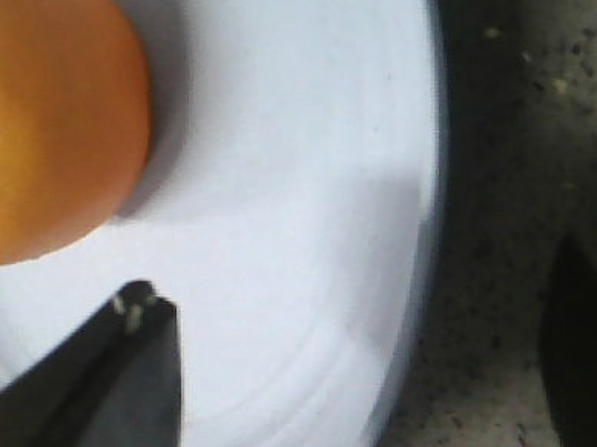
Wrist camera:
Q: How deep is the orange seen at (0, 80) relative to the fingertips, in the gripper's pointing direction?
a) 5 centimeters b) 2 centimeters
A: a
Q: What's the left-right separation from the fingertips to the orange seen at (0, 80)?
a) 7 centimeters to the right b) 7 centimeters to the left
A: b
